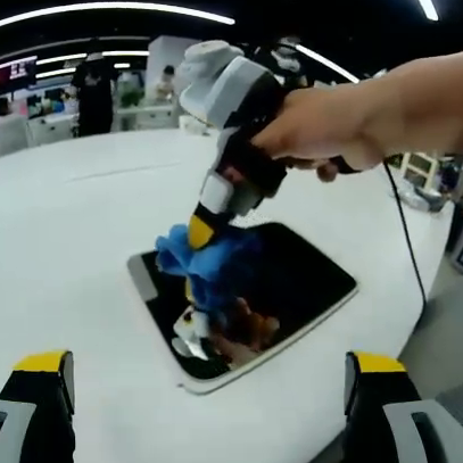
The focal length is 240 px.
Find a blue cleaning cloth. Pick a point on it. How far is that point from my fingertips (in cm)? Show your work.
Where the fingertips would meet: pixel (197, 339), depth ≈ 12.4 cm
Blue cleaning cloth: pixel (218, 270), depth ≈ 21.3 cm
Ahead = object depth - fingertip depth = 21.3 - 12.4 = 8.9 cm
Right of the fingertips ≈ 1.8 cm
Down from the fingertips ≈ -3.0 cm
Distance = √(ahead² + right² + down²) = √(8.9² + 1.8² + (-3.0)²) = 9.6 cm
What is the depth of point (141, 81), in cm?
471.6
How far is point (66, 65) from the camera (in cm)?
347.9
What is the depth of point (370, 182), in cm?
72.6
